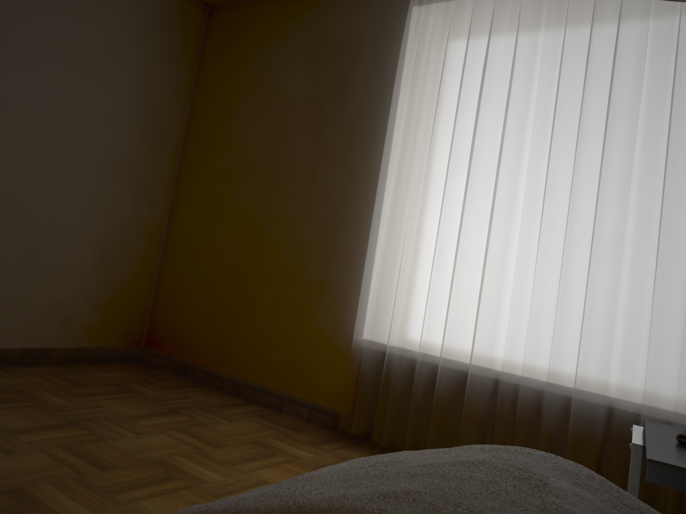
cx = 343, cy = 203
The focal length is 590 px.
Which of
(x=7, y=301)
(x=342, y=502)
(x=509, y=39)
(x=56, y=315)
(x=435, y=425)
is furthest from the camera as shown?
(x=56, y=315)

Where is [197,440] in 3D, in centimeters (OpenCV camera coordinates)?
(-61, 99, 247)

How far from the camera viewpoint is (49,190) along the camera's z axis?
3.35m

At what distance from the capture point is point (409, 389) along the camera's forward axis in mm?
2691

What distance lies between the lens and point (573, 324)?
234cm

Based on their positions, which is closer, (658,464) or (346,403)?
(658,464)

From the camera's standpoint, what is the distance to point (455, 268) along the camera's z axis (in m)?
2.62

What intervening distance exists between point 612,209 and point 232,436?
1.86 meters

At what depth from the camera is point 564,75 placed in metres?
2.53

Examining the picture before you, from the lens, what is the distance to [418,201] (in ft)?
9.28

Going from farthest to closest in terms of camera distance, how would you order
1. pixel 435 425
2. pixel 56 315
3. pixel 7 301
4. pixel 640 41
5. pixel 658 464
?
pixel 56 315 → pixel 7 301 → pixel 435 425 → pixel 640 41 → pixel 658 464

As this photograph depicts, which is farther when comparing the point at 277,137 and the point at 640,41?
the point at 277,137

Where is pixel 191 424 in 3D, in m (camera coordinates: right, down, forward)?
(-0.69, 1.00, 2.68)

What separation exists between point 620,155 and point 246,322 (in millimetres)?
2163

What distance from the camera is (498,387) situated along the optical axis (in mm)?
2469

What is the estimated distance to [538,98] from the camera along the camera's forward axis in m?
2.57

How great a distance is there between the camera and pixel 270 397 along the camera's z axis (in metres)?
3.22

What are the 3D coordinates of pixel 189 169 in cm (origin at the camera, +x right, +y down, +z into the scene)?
(-103, -23, 397)

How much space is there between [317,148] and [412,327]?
1.19 meters

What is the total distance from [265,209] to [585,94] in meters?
1.87

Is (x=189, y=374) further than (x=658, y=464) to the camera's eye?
Yes

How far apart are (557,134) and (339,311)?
4.53 ft

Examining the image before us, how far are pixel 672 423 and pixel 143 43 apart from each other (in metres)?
3.47
